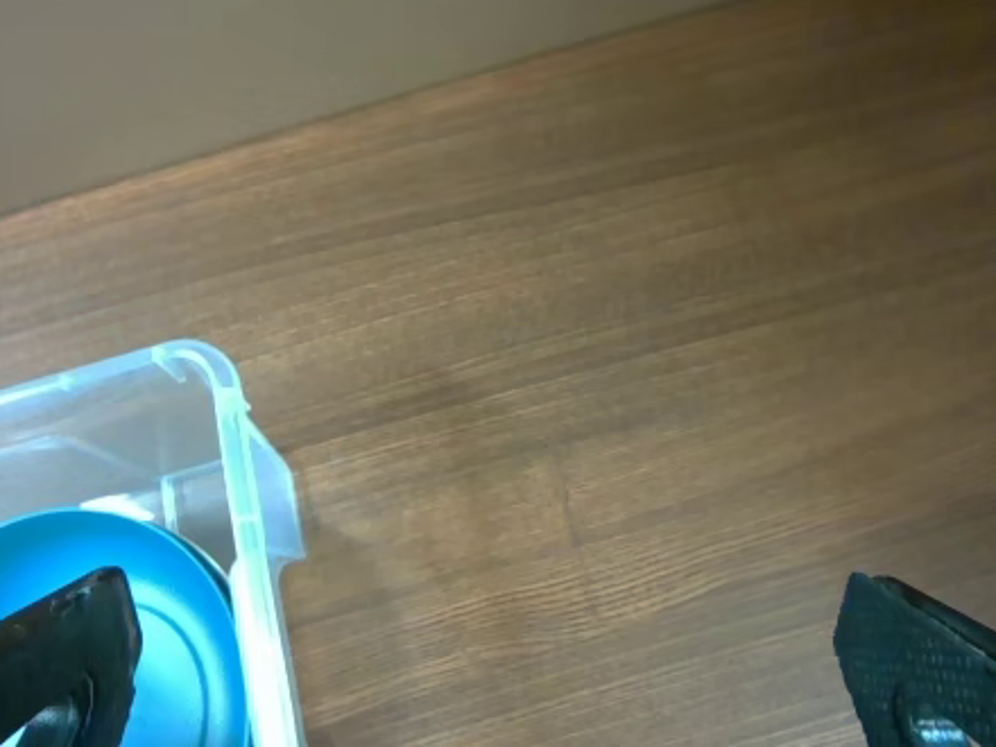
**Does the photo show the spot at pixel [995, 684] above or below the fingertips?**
Below.

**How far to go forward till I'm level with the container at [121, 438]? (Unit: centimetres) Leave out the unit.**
24.2

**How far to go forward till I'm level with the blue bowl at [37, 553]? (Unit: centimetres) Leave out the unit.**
21.8

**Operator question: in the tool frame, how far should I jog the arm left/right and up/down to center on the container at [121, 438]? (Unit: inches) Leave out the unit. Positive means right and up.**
-7.7, -5.1

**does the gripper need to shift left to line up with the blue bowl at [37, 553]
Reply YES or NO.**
YES.

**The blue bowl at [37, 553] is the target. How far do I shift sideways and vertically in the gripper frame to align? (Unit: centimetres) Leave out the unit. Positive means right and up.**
-24.0, -18.3

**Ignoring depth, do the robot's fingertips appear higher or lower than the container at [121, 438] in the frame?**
Lower.

